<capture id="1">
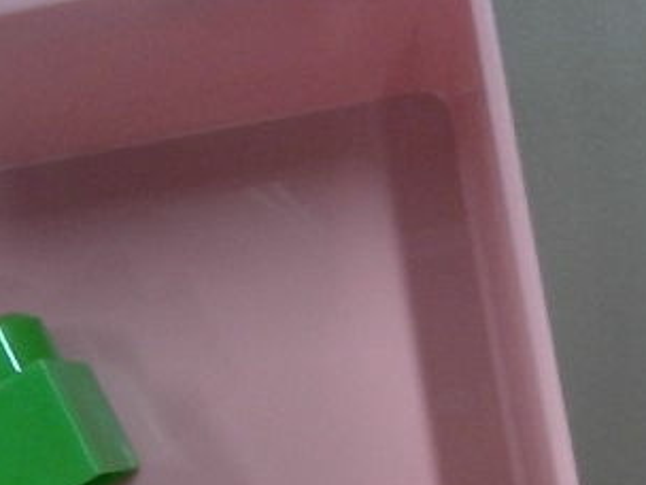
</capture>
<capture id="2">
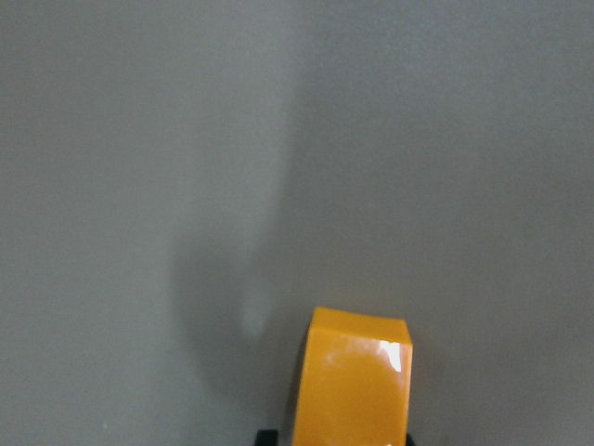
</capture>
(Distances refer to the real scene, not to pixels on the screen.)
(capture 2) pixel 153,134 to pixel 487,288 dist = 5.0 in
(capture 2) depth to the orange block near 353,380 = 5.1 in
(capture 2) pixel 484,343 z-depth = 5.9 in
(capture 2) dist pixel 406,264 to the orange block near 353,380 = 1.7 in
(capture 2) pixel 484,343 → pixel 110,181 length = 5.7 in
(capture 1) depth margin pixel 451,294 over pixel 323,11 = 2.5 in
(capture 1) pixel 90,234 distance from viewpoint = 12.6 in
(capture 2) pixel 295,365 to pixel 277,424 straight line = 1.0 in
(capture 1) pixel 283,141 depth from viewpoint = 12.4 in
